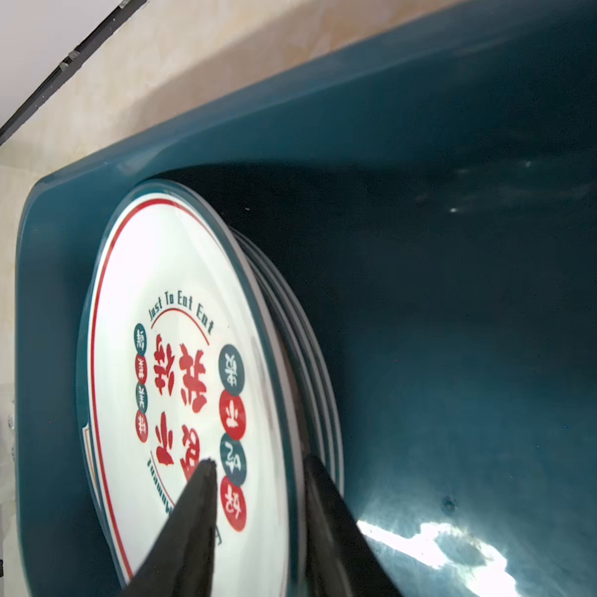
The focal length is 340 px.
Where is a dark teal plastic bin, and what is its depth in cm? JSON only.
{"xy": [514, 177], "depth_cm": 10.5}
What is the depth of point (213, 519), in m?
0.088
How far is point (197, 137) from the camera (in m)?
0.110
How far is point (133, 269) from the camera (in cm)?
17.6
